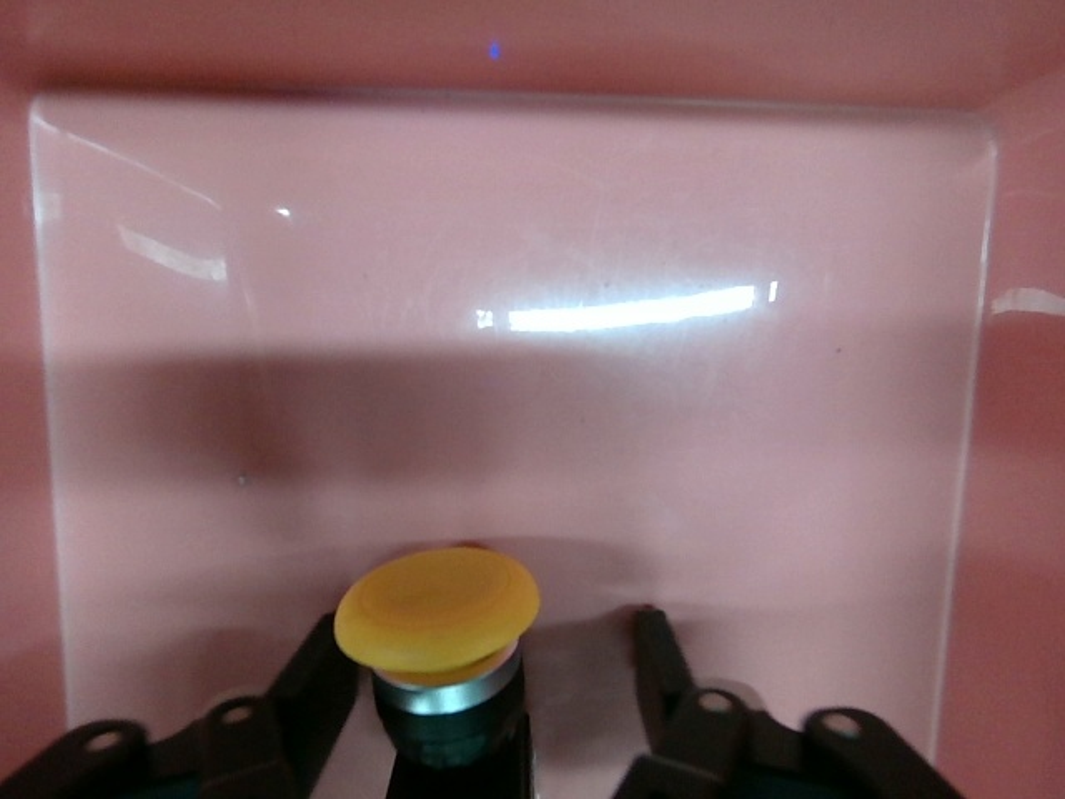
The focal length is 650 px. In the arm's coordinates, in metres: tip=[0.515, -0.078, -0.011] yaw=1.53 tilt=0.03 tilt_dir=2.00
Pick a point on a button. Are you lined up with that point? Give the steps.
Button: pixel (436, 611)
Spot straight below the gripper: (493, 636)
Offset right in the image ≈ -0.010 m
Offset up in the image ≈ 0.023 m
Image right, in the arm's axes = (cos(yaw), sin(yaw)) = (cos(1.53), sin(1.53)) = (0.041, 0.999)
Image up, in the arm's axes = (-sin(yaw), cos(yaw)) = (-0.999, 0.041)
Move = offset right * image right + offset up * image up = -0.010 * (0.041, 0.999) + 0.023 * (-0.999, 0.041) = (-0.023, -0.009) m
Target = tip + move = (0.515, -0.078) + (-0.023, -0.009) = (0.492, -0.087) m
Distance to move = sqrt((-0.023)^2 + (-0.009)^2) = 0.025 m
Lined up (within 0.02 m)? 0.025 >= 0.02, so no
